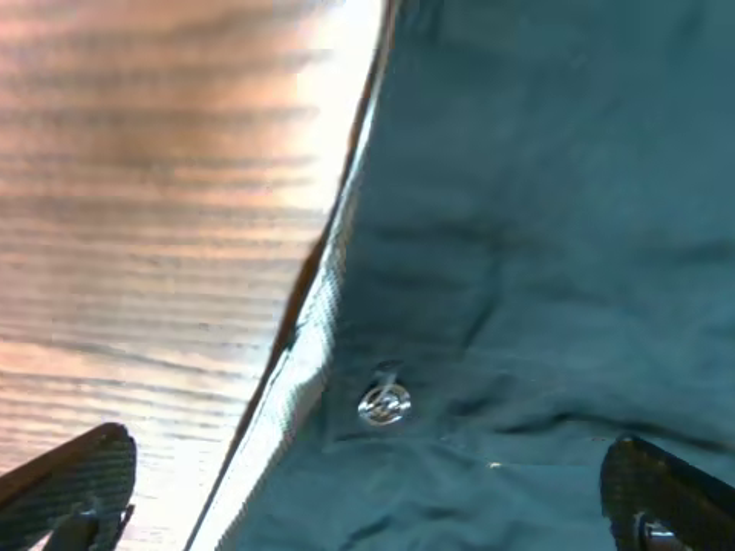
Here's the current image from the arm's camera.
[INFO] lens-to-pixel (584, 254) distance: 0.163 metres
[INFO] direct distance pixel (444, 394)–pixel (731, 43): 0.140 metres
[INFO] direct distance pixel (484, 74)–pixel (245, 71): 0.066 metres
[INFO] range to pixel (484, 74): 0.139 metres
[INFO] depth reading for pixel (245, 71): 0.131 metres
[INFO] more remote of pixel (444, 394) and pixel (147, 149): pixel (444, 394)
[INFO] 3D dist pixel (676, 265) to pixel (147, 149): 0.172 metres
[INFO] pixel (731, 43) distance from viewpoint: 0.145 metres
